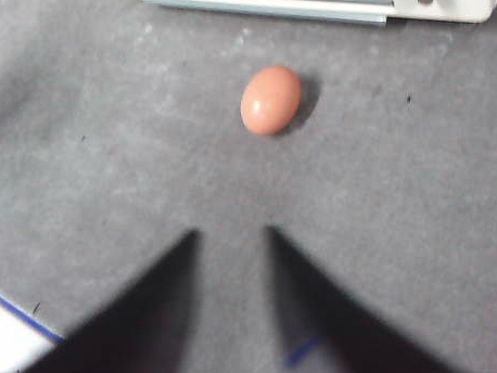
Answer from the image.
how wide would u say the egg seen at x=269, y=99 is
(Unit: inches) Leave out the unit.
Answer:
1.8
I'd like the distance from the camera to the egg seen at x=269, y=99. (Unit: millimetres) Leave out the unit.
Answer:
363
